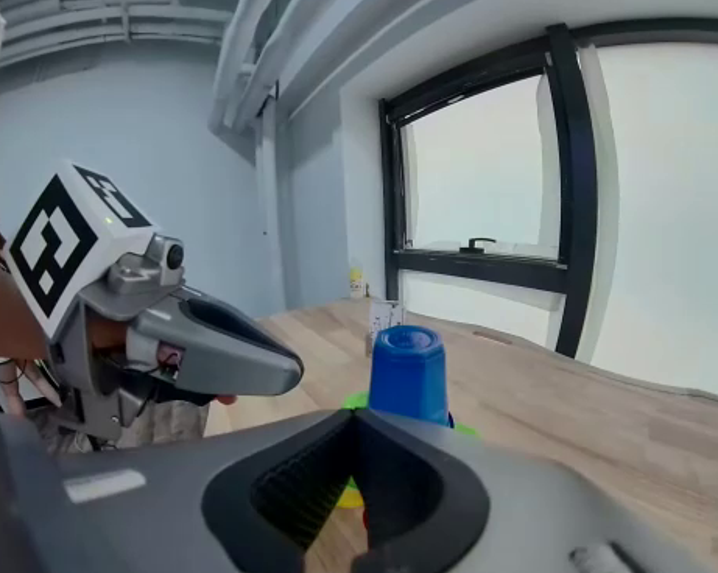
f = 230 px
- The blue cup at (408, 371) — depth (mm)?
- 133 mm
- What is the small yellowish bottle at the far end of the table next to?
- It is next to the wall by the window.
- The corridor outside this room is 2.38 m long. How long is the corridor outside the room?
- The corridor is 2.38 m long.
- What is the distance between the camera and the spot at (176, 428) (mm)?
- 1072 mm
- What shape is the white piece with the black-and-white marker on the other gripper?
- Like a cube
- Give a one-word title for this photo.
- Grippers
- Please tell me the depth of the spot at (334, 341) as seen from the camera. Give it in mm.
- 676 mm
